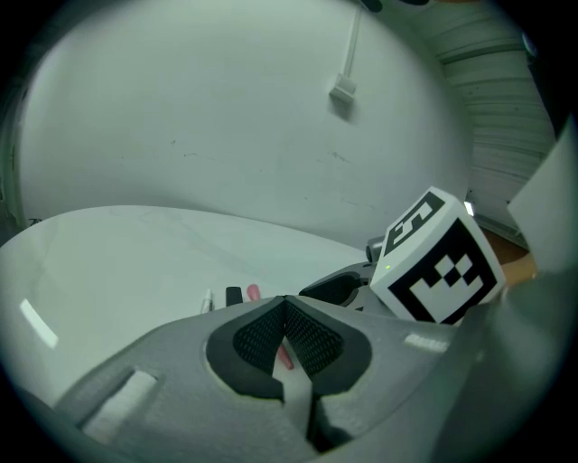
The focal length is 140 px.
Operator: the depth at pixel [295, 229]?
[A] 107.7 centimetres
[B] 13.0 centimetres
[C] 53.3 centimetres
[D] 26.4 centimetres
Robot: [C] 53.3 centimetres
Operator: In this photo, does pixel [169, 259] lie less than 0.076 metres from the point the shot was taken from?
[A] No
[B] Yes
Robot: [A] No
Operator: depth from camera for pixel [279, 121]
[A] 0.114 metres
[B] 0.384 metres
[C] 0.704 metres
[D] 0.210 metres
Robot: [B] 0.384 metres
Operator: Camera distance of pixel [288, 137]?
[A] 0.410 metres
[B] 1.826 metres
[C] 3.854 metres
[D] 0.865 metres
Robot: [A] 0.410 metres
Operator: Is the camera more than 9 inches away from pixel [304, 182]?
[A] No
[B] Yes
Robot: [B] Yes
